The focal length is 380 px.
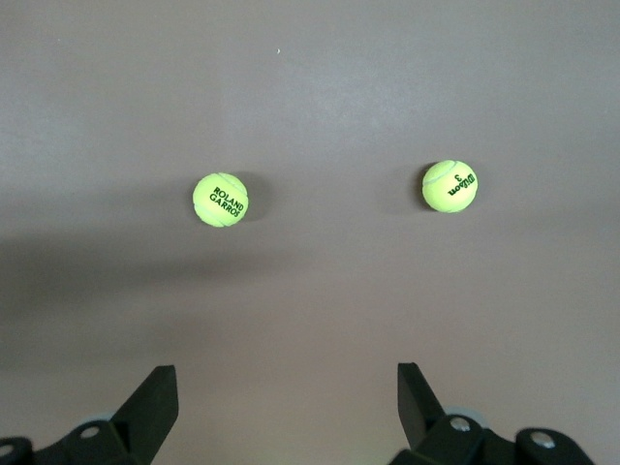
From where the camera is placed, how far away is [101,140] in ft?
1.568

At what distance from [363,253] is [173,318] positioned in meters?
0.291

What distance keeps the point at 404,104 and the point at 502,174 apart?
0.570 feet

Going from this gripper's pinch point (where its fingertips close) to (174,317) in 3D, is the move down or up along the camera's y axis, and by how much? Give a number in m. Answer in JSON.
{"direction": "down", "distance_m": 0.061}

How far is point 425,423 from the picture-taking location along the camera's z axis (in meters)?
0.113

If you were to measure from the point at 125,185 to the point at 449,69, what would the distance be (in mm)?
453

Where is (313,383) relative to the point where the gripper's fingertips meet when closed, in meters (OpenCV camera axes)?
(0.013, 0.174, 0.422)

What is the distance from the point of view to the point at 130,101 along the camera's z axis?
18.47 inches

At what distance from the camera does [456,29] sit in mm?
475

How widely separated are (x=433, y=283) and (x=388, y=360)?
142 mm

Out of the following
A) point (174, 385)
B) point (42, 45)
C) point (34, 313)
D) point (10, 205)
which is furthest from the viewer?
point (34, 313)

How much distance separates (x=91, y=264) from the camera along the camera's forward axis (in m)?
0.516

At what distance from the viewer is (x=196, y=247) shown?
1.707 ft

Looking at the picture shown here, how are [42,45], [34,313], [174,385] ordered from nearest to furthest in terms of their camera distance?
1. [174,385]
2. [42,45]
3. [34,313]

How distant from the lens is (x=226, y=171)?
49.8 cm

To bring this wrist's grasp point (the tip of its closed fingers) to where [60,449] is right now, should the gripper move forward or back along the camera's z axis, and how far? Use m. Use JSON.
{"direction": "back", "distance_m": 0.063}

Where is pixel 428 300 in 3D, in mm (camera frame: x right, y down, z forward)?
(176, 101, 566)

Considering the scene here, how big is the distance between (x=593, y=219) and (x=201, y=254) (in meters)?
0.574

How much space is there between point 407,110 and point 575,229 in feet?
1.031

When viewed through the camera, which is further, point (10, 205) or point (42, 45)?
point (10, 205)

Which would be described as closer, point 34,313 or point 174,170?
point 174,170

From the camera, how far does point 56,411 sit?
1.859ft

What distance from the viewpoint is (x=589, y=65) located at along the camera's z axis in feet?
1.629

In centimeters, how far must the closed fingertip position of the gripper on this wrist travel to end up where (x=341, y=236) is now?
37.6

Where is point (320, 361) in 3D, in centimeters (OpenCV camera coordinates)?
(1.2, 19.7, 57.8)

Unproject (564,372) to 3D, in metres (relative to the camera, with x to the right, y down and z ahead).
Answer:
(0.418, 0.230, 0.615)
